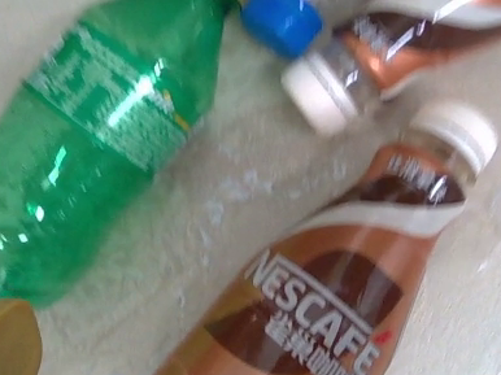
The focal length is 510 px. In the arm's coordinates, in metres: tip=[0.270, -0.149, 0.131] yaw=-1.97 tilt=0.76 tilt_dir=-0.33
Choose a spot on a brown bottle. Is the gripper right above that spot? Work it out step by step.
Brown bottle: pixel (286, 356)
Going straight down, the gripper lands at: (293, 306)
Offset right in the picture ~ -0.002 m
Offset up in the picture ~ -0.013 m
Picture right, in the arm's axes = (cos(yaw), sin(yaw)) = (cos(-1.97), sin(-1.97)) = (-0.389, -0.921)
Picture up, in the arm's axes = (-sin(yaw), cos(yaw)) = (0.921, -0.389)
Move = offset right * picture right + offset up * picture up = -0.002 * (-0.389, -0.921) + (-0.013) * (0.921, -0.389) = (-0.011, 0.007) m
New position = tip + move = (0.270, -0.149) + (-0.011, 0.007) = (0.259, -0.142) m
Distance to move = sqrt((-0.011)**2 + 0.007**2) = 0.013 m
Lined up (within 0.02 m)? 0.013 < 0.02, so yes
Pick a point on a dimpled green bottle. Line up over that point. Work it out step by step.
Dimpled green bottle: pixel (20, 213)
Going straight down, the gripper lands at: (293, 306)
Offset right in the picture ~ -0.089 m
Offset up in the picture ~ 0.028 m
Picture right, in the arm's axes = (cos(yaw), sin(yaw)) = (cos(-1.97), sin(-1.97)) = (-0.389, -0.921)
Picture up, in the arm's axes = (-sin(yaw), cos(yaw)) = (0.921, -0.389)
Move = offset right * picture right + offset up * picture up = -0.089 * (-0.389, -0.921) + 0.028 * (0.921, -0.389) = (0.060, 0.071) m
New position = tip + move = (0.270, -0.149) + (0.060, 0.071) = (0.330, -0.078) m
Distance to move = sqrt(0.060**2 + 0.071**2) = 0.093 m
Lined up to begin with (within 0.02 m)? 0.093 >= 0.02, so no
